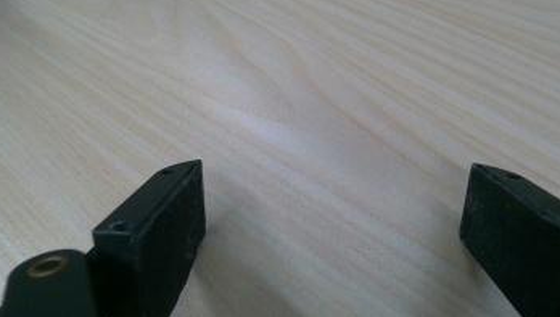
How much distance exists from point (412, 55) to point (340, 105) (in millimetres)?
39

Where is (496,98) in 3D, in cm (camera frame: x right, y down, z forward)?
(8.1, -2.2, 12.5)

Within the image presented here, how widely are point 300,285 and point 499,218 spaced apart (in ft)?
0.177

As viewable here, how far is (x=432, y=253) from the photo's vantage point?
100 millimetres

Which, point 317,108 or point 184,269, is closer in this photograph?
point 184,269

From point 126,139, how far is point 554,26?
178 millimetres

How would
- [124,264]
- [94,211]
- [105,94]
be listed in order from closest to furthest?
1. [124,264]
2. [94,211]
3. [105,94]

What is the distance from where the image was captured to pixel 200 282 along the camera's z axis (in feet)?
0.329

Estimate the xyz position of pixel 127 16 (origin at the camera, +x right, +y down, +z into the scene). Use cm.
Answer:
(-6.6, -6.2, 15.5)

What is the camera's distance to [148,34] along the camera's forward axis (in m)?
0.149

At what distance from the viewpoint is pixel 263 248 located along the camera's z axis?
0.104 meters

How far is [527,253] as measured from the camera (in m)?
0.068

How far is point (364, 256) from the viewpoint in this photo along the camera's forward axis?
10.1cm

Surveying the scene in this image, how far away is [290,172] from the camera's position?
0.377 feet

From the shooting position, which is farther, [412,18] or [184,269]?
[412,18]

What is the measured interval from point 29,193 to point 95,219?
0.083ft

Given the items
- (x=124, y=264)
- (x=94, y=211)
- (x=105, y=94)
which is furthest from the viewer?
(x=105, y=94)

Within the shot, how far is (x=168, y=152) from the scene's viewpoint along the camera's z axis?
0.121 metres

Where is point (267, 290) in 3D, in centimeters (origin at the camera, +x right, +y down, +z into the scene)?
(-0.3, 3.7, 9.8)

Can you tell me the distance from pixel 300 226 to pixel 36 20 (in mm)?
147

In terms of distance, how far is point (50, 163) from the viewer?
12.1 centimetres

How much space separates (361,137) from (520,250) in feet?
0.200
